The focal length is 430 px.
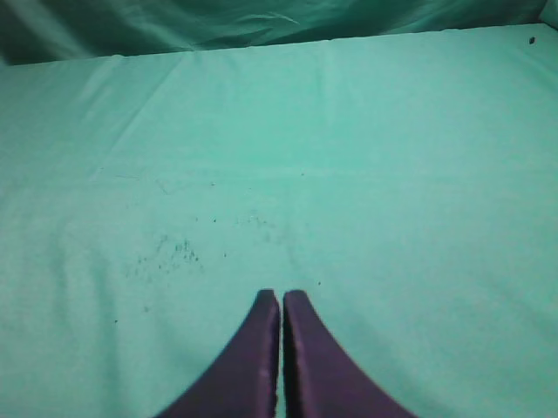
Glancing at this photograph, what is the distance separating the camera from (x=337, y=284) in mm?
286

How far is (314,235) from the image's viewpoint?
0.326 m

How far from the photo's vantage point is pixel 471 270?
281mm

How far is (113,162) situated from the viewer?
1.482ft

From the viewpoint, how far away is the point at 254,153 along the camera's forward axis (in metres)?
0.430

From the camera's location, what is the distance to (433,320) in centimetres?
25.6

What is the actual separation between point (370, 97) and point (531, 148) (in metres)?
0.177

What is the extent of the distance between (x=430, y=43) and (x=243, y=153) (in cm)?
33.1

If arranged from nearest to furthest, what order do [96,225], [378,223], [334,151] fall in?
[378,223], [96,225], [334,151]

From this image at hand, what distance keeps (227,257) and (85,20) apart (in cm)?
61.0

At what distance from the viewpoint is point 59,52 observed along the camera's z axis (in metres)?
0.760

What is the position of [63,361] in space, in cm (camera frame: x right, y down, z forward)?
(-13.5, 10.4, 26.7)

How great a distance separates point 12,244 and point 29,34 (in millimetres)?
531

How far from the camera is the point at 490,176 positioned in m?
0.355

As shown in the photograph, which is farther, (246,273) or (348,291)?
(246,273)

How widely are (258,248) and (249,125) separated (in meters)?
0.194

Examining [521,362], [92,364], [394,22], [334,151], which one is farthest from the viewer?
[394,22]

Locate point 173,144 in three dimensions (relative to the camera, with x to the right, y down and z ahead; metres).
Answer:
(-0.117, -0.053, 0.463)

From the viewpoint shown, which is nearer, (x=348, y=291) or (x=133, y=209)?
(x=348, y=291)

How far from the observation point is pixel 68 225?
377 mm

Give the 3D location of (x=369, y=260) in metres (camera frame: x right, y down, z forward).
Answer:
(0.062, 0.047, 0.299)

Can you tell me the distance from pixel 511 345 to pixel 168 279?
221 mm
